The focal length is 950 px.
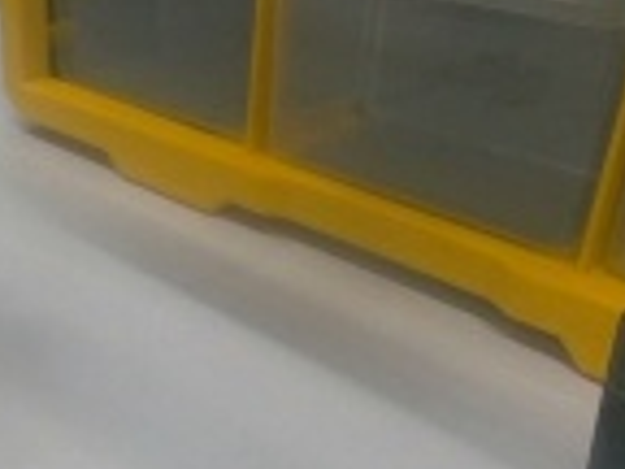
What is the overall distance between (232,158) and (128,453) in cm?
14.1

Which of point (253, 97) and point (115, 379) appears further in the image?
point (253, 97)

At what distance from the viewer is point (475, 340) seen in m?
0.29

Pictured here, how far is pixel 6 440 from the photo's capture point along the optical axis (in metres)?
0.23

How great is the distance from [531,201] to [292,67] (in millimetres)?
91

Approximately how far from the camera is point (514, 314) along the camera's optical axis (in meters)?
0.29

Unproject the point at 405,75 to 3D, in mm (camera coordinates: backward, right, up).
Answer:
(-302, 26, 47)

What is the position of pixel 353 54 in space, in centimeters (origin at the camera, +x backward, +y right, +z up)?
(-31.1, 1.1, 5.6)

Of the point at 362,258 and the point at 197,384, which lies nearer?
the point at 197,384

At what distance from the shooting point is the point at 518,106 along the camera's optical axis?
0.929 feet

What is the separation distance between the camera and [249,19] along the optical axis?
33.3cm

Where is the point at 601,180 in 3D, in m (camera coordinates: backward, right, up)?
(-0.273, 0.075, 0.014)

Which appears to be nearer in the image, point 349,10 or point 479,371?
point 479,371

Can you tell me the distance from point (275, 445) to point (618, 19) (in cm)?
13.6

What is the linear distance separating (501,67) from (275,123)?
85 millimetres

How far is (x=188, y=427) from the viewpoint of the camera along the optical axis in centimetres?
23.9

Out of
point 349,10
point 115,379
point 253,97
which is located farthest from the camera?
point 253,97

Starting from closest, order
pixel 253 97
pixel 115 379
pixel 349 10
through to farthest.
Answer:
pixel 115 379, pixel 349 10, pixel 253 97

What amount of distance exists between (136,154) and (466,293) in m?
0.14

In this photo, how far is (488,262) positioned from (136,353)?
4.16 inches

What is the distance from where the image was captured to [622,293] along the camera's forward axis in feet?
0.90

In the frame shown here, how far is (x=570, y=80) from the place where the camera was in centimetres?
27.2

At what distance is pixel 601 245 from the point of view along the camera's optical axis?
277mm
